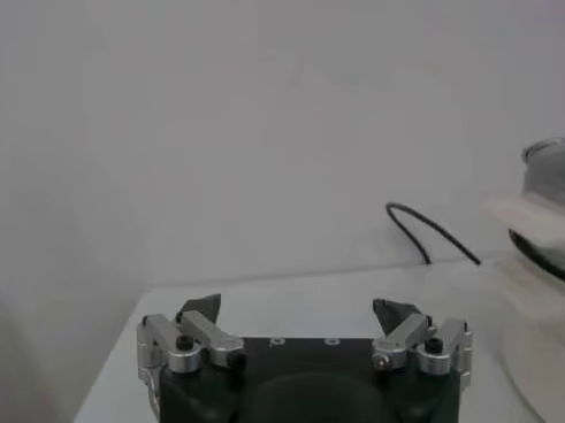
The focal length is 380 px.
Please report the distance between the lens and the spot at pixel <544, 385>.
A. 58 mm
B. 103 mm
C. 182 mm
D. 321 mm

D

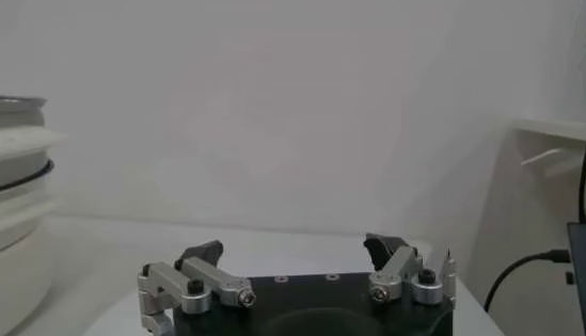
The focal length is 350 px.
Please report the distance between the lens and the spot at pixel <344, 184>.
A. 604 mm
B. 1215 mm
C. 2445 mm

A

